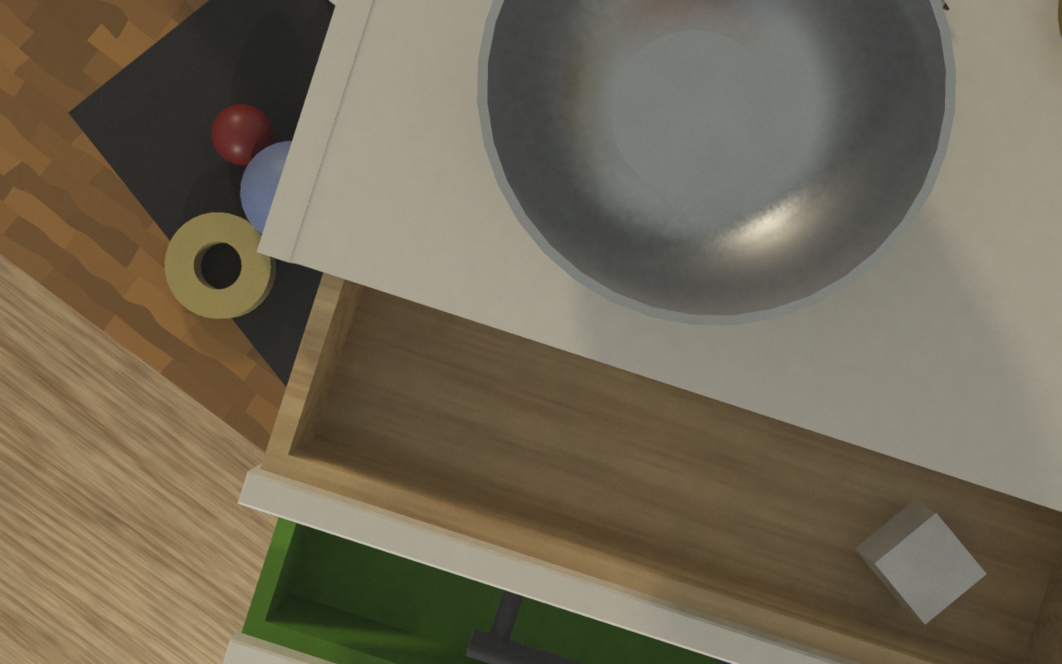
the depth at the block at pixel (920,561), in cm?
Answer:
49.5 cm
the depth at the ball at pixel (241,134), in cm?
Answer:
83.9 cm
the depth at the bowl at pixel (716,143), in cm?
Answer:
43.7 cm
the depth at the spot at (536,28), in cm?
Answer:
41.3 cm
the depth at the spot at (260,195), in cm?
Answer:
81.6 cm
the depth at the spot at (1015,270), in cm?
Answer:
44.2 cm
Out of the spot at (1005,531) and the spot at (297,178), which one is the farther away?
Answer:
the spot at (1005,531)
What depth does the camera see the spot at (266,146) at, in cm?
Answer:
85.4 cm
